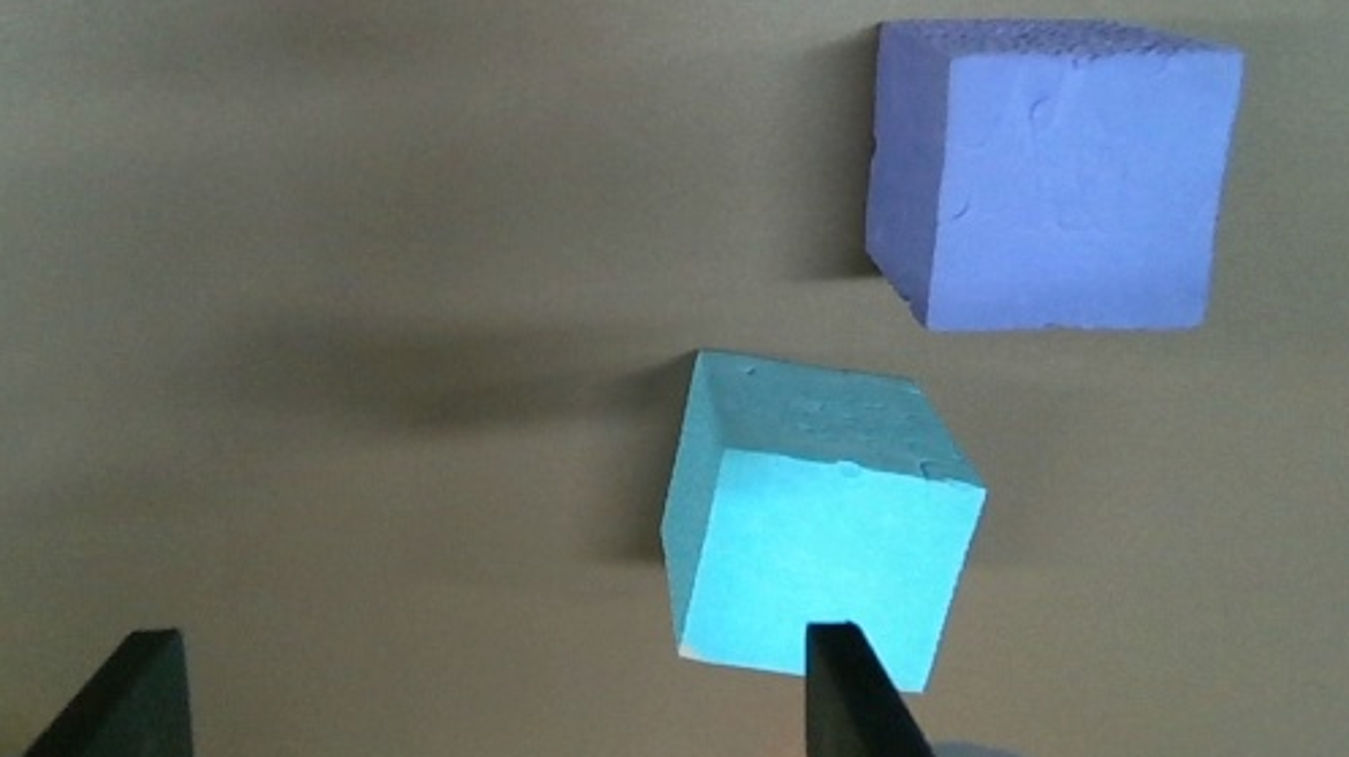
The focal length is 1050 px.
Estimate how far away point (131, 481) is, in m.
0.309
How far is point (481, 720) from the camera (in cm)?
33.2
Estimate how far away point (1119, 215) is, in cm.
21.6
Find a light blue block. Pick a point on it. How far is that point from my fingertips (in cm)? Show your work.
Where the fingertips would meet: pixel (498, 641), depth ≈ 16.4 cm
Light blue block: pixel (821, 541), depth ≈ 24.2 cm
Ahead = object depth − fingertip depth = 24.2 − 16.4 = 7.8 cm
Right of the fingertips ≈ 6.9 cm
Down from the fingertips ≈ 0.5 cm
Distance = √(ahead² + right² + down²) = √(7.8² + 6.9² + 0.5²) = 10.4 cm
